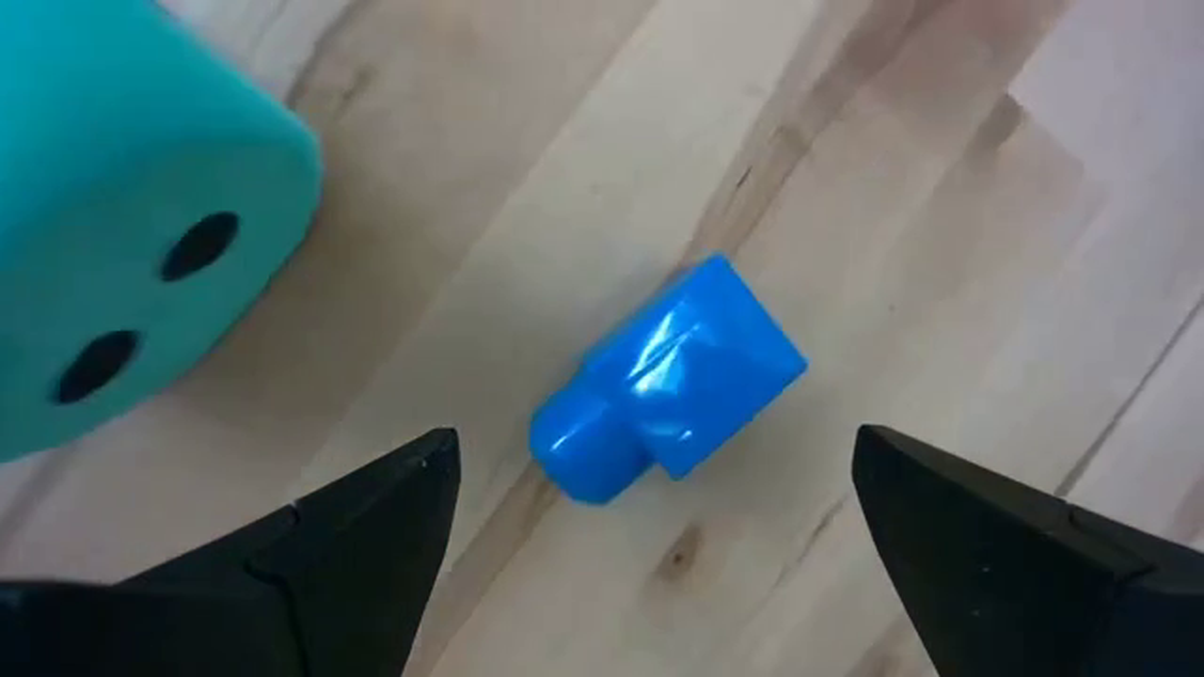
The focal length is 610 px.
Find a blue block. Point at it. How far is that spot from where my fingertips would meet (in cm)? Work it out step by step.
Where the fingertips would meet: at (663, 450), depth: about 11.0 cm
Blue block: at (670, 407), depth: about 12.6 cm
Ahead = object depth - fingertip depth = 12.6 - 11.0 = 1.6 cm
Right of the fingertips: about 0.3 cm
Down from the fingertips: about -0.6 cm
Straight-line distance = sqrt(ahead^2 + right^2 + down^2) = sqrt(1.6^2 + 0.3^2 + (-0.6)^2) = 1.7 cm
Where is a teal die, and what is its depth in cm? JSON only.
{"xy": [113, 207], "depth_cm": 8.4}
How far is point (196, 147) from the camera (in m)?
0.091
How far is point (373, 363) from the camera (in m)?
0.150
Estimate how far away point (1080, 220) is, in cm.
17.0
